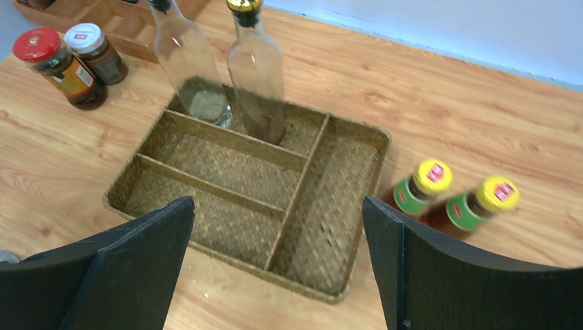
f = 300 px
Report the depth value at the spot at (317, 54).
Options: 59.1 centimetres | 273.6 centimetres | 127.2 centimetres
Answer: 59.1 centimetres
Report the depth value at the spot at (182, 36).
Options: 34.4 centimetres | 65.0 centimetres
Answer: 34.4 centimetres
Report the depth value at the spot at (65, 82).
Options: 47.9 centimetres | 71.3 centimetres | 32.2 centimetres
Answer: 47.9 centimetres
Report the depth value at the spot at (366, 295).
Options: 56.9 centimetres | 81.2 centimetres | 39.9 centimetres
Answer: 39.9 centimetres
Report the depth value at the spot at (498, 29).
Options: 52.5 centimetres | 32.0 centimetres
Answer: 52.5 centimetres
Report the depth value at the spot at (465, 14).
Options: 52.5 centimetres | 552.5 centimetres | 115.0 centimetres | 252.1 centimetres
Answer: 52.5 centimetres
